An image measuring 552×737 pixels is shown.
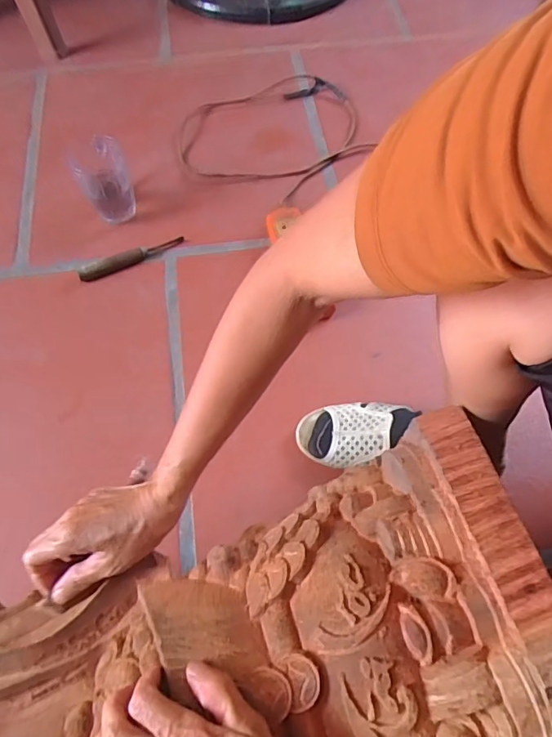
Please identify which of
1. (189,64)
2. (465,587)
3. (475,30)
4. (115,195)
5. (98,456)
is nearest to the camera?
(465,587)

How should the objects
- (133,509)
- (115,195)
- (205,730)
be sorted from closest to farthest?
(205,730) < (133,509) < (115,195)

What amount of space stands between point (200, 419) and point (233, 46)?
0.946m

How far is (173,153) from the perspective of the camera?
0.857 m

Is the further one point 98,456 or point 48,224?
point 48,224

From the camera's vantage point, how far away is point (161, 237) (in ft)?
2.685

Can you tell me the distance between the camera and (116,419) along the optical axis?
25.36 inches

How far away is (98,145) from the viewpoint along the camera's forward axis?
74.1 centimetres

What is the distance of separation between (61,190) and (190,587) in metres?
0.721

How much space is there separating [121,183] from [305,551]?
61.6 cm

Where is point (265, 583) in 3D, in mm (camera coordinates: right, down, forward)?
(-8, 169, 382)

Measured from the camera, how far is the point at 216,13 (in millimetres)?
1063

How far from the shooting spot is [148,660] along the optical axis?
36.0 centimetres

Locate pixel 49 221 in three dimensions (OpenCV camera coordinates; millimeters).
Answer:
(-389, -253, 836)

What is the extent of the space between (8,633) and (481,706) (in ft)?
1.200

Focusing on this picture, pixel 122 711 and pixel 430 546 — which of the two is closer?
pixel 122 711

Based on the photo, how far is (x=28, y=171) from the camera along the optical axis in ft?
2.845

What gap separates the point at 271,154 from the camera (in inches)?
33.98

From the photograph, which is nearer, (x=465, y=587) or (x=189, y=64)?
(x=465, y=587)

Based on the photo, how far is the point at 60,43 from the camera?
3.282 ft

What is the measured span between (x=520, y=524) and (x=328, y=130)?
2.513 feet

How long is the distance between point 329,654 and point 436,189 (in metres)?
0.311

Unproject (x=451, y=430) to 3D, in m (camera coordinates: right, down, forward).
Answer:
(0.145, 0.051, 0.404)
